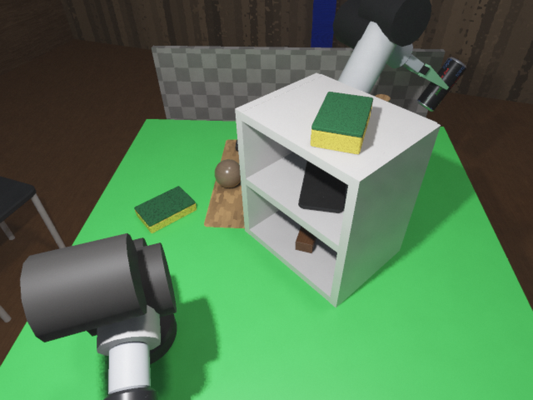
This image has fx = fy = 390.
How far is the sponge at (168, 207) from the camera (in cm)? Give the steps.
True size ≈ 11.6 cm
Opposite edges: (141, 221), (190, 196)
Size in the image = √((190 - 141)² + (221 - 196)²) = 55 px
Distance = focal length × true size / size in the image = 390 × 11.6 / 55 = 82.3 cm
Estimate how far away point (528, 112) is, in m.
2.974
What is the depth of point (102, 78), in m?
3.541
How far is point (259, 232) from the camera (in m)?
0.796
